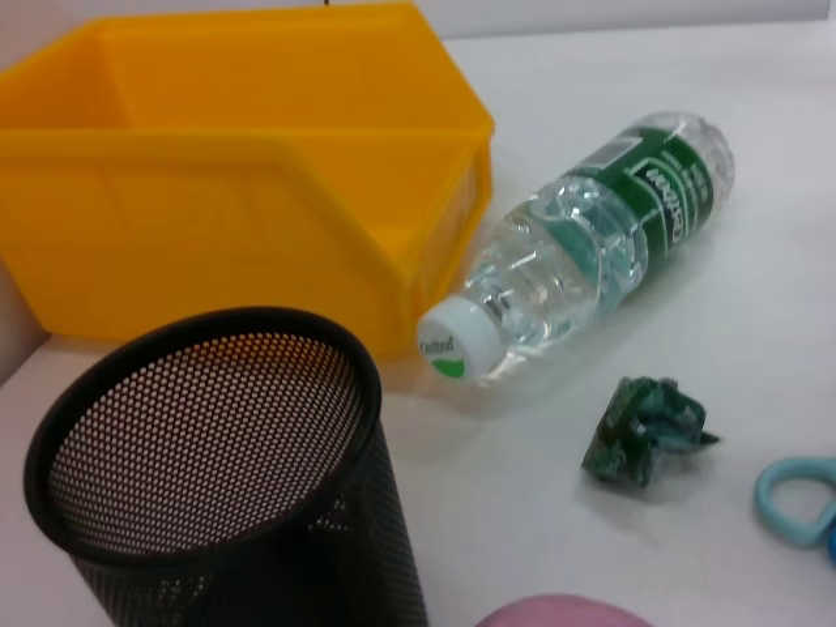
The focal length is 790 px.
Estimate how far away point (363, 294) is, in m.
0.31
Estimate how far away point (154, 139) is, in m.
0.29
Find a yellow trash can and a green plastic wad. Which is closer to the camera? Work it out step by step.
Yellow trash can: pixel (235, 196), depth: about 29.9 cm
Green plastic wad: pixel (643, 427), depth: about 26.6 cm
Comparison: 26.6 < 29.9
Closer to the camera: green plastic wad
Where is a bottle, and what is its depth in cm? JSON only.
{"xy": [587, 261], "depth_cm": 31.9}
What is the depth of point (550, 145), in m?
0.49
